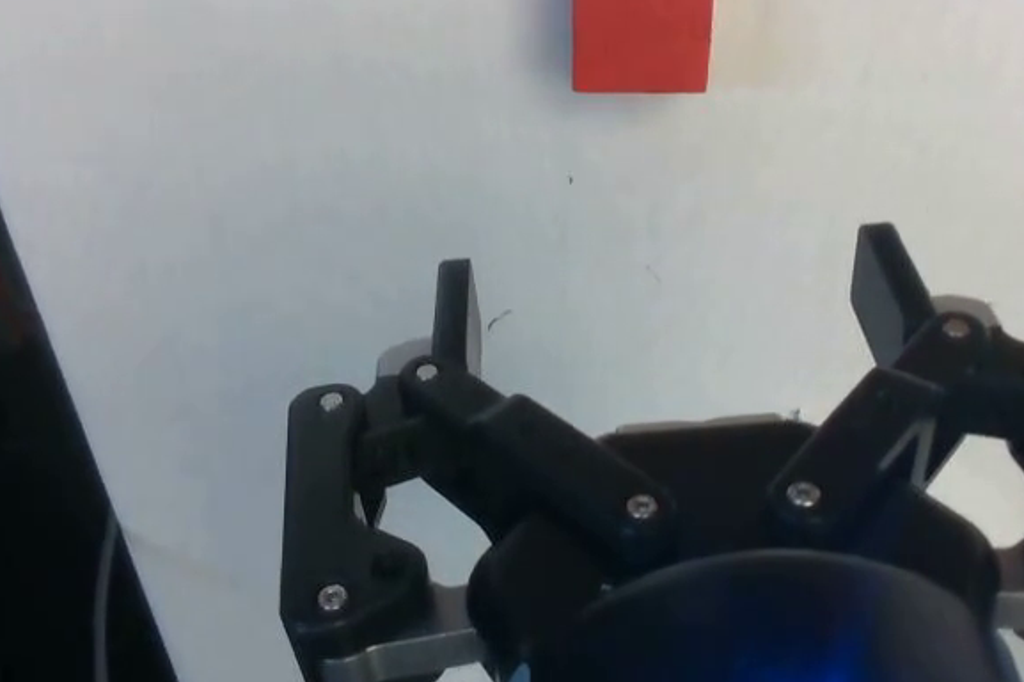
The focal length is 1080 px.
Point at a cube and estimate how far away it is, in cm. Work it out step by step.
Pixel: (641, 31)
Edges: (572, 32), (712, 32)
Apparent size = 712 - 572 = 140 px
True size ≈ 4.8 cm
Distance = focal length × true size / apparent size = 1080 × 4.8 / 140 = 37.0 cm
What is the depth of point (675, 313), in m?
0.506
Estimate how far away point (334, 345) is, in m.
0.538
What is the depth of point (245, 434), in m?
0.580
